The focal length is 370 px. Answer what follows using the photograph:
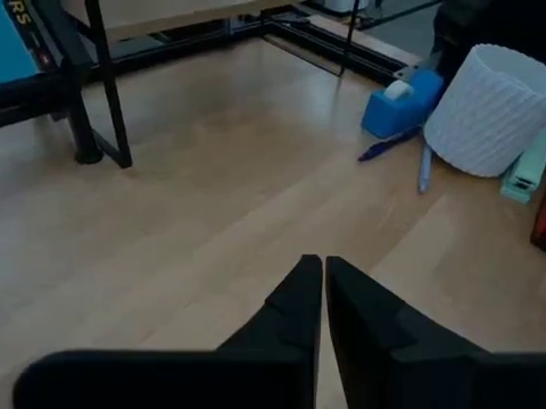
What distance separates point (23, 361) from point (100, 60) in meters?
0.253

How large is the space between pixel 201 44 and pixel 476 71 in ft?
1.486

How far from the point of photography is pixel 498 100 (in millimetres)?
391

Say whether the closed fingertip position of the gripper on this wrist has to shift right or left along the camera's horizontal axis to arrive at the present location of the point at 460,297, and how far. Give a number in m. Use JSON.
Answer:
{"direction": "right", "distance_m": 0.163}

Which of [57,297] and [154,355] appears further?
[57,297]

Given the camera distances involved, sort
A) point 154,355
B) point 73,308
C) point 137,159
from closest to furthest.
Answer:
point 154,355 < point 73,308 < point 137,159

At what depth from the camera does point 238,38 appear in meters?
0.710

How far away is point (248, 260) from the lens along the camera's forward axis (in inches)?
13.82

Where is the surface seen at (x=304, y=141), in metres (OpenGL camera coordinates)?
(0.043, 0.085, -0.499)

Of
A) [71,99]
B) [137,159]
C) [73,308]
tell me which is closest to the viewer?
[73,308]

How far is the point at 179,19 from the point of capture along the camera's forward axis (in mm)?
363

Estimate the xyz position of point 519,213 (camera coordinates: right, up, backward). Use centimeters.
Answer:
(29.6, -1.0, -42.8)

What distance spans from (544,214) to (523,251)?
0.195 ft

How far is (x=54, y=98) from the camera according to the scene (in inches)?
14.21

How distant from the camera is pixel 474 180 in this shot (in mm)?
467

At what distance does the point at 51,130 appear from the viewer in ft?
1.514

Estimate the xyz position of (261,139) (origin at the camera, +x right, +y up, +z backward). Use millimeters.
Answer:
(-15, 87, -492)

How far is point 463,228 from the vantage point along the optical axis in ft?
1.316

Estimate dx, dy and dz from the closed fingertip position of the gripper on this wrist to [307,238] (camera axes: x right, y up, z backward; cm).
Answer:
(2.2, -1.4, -26.8)

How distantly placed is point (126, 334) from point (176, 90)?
385mm

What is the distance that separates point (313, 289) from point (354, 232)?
1.034 ft

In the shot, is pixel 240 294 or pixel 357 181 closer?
pixel 240 294

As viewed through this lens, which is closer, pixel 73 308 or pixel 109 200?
pixel 73 308

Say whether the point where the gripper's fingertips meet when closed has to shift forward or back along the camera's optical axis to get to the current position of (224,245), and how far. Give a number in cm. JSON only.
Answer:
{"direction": "forward", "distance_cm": 25.3}

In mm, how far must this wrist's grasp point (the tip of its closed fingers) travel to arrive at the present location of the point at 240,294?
230

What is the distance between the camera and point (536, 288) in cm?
35.2

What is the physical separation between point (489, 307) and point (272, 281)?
204 mm
